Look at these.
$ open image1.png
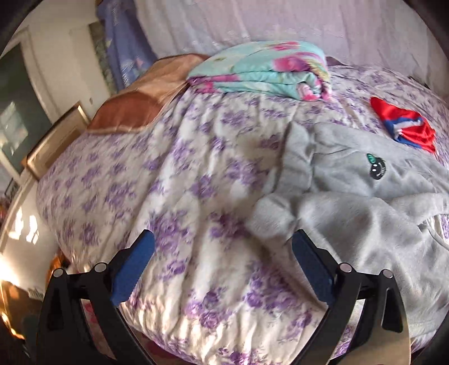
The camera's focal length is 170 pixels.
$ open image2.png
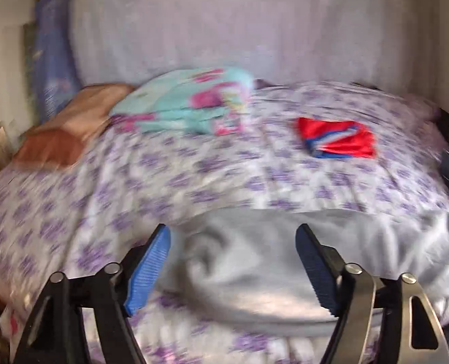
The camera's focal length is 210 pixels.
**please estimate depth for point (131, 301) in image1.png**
0.154 m

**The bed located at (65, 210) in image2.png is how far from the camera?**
0.343 m

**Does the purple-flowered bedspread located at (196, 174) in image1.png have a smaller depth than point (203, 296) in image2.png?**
no

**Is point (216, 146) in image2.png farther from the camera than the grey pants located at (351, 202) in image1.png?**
yes

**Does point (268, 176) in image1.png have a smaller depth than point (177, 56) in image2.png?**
yes

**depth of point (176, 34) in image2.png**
0.714 m

